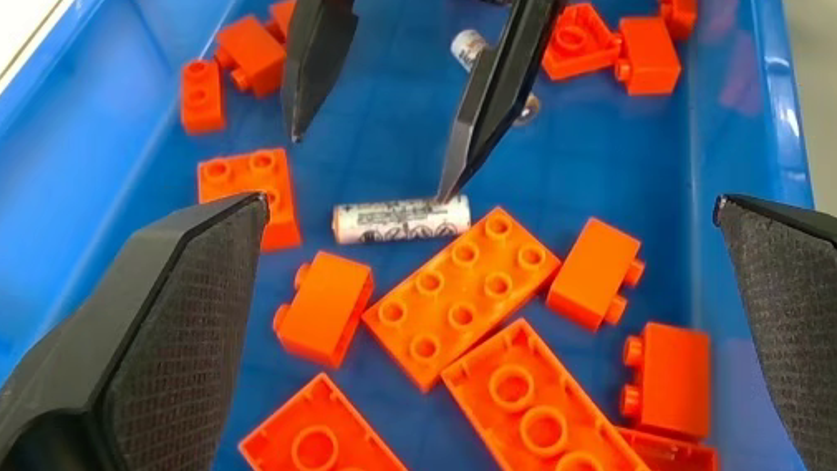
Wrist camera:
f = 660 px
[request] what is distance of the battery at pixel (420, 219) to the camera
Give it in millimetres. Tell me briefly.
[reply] The z-distance from the camera to the battery at pixel (420, 219) is 217mm.
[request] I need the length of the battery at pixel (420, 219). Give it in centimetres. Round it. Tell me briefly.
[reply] The longest measurement of the battery at pixel (420, 219) is around 5cm.
